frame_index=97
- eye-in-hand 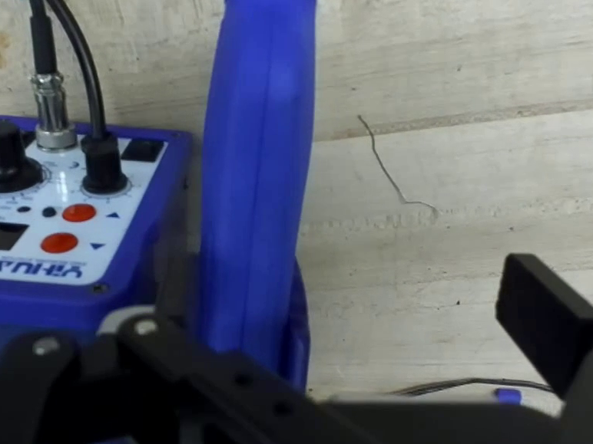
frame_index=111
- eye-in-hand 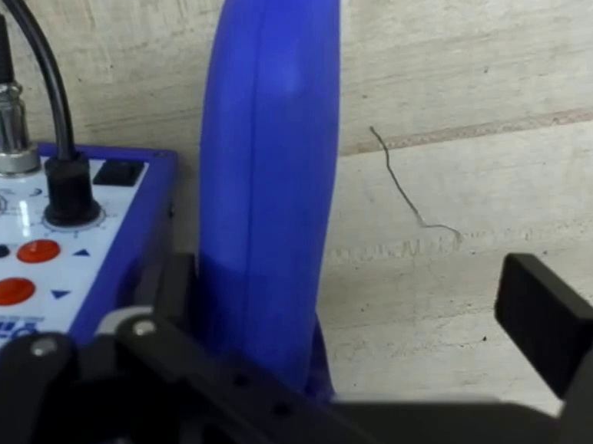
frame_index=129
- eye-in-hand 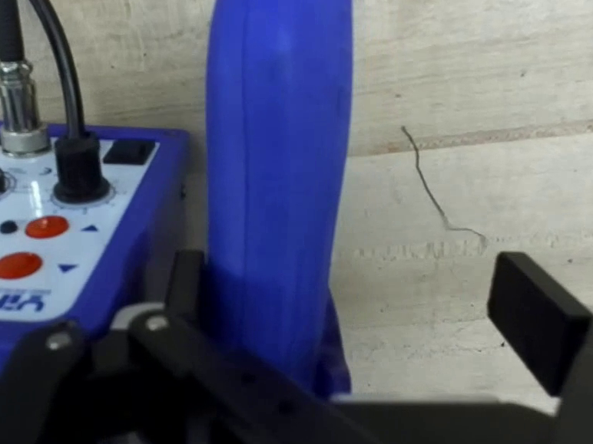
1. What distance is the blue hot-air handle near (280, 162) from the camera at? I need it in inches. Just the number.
5.3
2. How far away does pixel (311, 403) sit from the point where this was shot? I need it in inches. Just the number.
3.5
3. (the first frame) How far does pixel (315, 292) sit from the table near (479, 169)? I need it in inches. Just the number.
4.3
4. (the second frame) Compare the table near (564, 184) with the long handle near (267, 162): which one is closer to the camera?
long handle
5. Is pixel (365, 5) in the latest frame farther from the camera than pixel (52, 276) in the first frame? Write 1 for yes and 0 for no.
1
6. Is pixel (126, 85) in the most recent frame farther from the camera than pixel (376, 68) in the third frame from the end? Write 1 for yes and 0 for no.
0
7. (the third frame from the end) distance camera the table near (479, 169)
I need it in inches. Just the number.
11.3
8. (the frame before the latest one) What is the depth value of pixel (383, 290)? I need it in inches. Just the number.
10.8
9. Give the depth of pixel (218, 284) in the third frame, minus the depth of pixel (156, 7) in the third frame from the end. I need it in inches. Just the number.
-3.8
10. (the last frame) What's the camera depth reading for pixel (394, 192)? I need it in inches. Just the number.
9.9
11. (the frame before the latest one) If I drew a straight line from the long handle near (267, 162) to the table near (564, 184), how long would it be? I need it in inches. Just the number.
6.5
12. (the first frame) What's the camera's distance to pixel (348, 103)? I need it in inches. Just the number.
10.6
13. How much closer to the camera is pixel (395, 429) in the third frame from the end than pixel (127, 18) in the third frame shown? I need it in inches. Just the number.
4.7
